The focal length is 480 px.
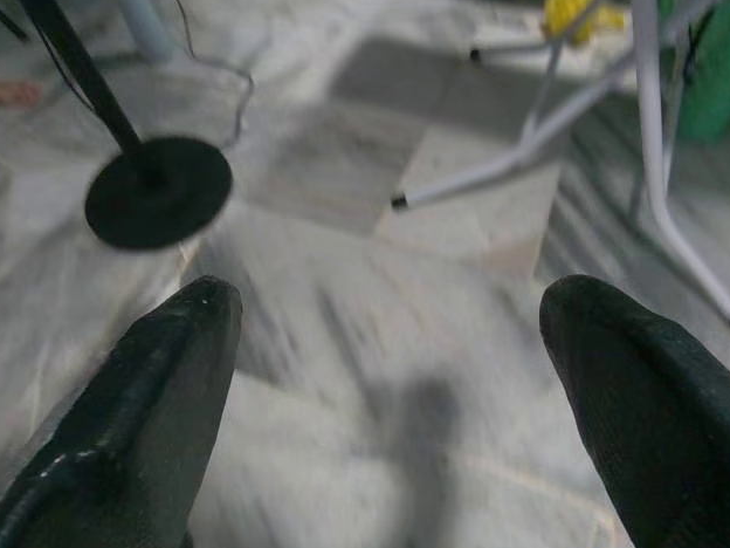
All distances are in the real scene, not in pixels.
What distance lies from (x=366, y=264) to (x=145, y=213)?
444 millimetres

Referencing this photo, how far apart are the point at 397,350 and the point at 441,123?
1.701 feet

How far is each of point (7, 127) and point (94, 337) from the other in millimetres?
648

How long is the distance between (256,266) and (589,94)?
1.950 feet

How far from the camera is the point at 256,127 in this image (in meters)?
1.036

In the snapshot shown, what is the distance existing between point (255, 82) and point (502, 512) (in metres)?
1.015

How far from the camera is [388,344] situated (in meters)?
0.767

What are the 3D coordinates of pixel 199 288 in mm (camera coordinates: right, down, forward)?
(-31, 3, 88)

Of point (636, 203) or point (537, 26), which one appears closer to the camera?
point (636, 203)

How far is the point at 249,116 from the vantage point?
3.460 ft

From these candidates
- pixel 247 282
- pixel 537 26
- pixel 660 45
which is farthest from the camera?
pixel 537 26

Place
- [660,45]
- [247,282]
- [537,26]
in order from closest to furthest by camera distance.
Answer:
[660,45]
[247,282]
[537,26]

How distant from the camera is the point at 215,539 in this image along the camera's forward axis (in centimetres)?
63.7

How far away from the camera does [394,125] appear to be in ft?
3.310

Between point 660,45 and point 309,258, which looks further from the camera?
point 309,258

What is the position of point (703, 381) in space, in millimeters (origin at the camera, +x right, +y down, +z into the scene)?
(44, 14, 62)

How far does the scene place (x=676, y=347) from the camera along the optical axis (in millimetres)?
68

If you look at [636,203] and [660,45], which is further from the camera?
[636,203]

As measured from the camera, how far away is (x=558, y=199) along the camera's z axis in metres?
0.892

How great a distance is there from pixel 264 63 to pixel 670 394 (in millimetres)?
1242

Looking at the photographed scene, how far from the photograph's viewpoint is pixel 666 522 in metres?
0.066

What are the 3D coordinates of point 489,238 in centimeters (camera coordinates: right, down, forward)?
(22.6, -6.5, 86.0)

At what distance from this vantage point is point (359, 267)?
0.843 metres
